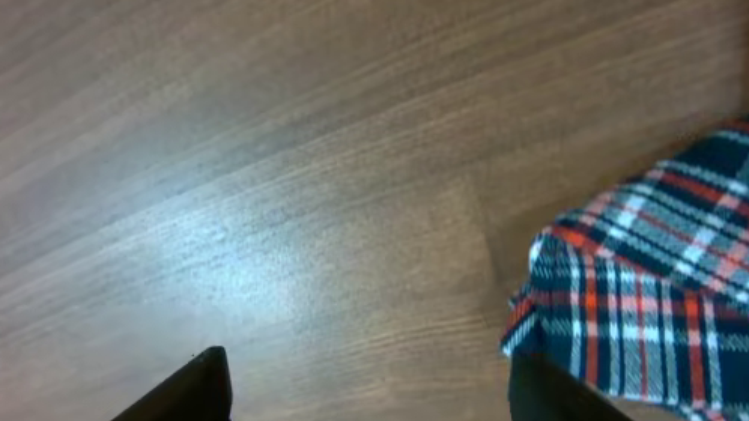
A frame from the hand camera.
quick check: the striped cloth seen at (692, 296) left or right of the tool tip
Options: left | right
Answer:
right
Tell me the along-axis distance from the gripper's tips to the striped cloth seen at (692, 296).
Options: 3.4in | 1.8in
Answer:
3.4in
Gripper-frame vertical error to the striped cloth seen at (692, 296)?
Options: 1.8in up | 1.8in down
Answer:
1.8in down
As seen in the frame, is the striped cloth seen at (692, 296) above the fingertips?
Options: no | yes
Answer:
yes
